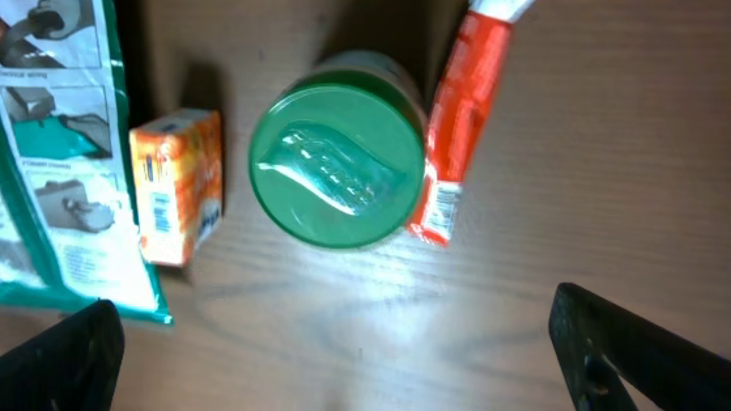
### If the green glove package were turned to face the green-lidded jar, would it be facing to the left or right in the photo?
right

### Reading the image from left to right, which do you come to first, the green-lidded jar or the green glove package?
the green glove package

